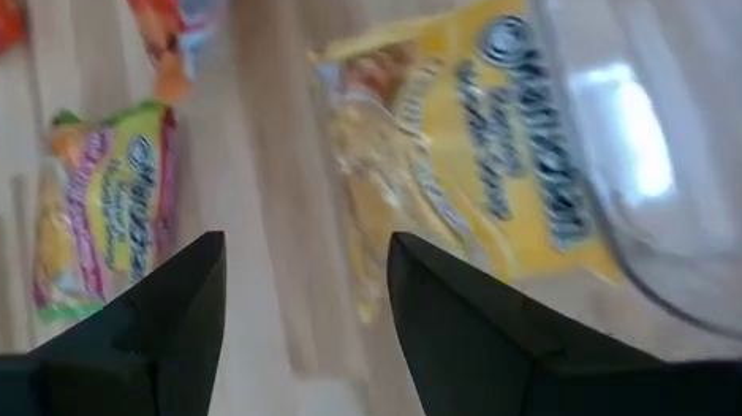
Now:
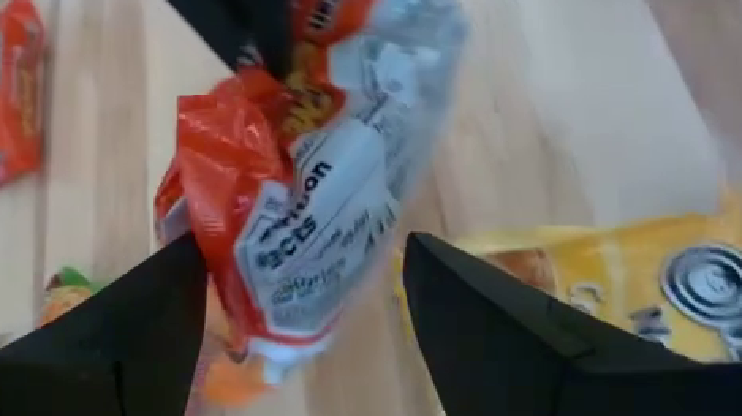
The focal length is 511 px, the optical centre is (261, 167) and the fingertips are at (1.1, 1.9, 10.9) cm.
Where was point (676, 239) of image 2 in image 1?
[487, 13]
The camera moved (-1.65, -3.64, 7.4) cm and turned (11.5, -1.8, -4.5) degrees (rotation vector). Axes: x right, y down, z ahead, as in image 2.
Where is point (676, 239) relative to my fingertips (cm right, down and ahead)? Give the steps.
Same point in image 1: (487, 13)
Lens distortion: small
Corrected for the turn = (487, 13) rotated by (-11.5, 1.8, 4.5) degrees = (505, 137)
Shift in x = 505 - 676 = -171 px
Pixels from centre = 505 - 261 = 244 px
Depth = (focal length * move right - pixels from centre * move ahead) / shift = (511 * (-1.65) - 244 * 7.4) / (-171) = (-843.15 - 1805.6) / (-171) = -2648.75 / (-171) = 15.5 cm
Right of the camera ≈ 12.8 cm
Down from the camera ≈ 2.2 cm
From the fingertips = (right, down, depth) - fingertips = (12.8, 2.2, 15.5) - (1.1, 1.9, 10.9) = (11.7, 0.3, 4.6) cm
Between the fingers? no
